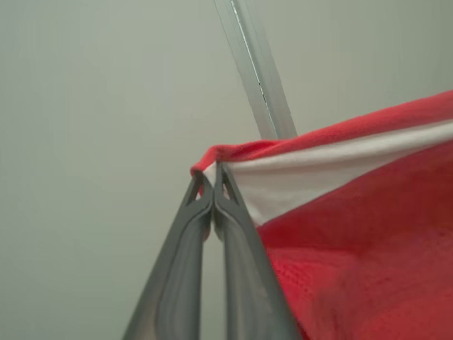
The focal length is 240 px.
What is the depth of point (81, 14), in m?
0.382
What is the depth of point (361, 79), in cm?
45.7
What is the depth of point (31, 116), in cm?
38.7
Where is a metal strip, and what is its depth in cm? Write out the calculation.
Location: (255, 77)
Edge pixels: (237, 68), (272, 56)
Span in the image = √((272 - 237)² + (68 - 56)²) = 37 px
True span ≈ 7.0 cm
Distance from the camera = focal length × true span / span in the image = 240 × 7.0 / 37 = 45.4 cm
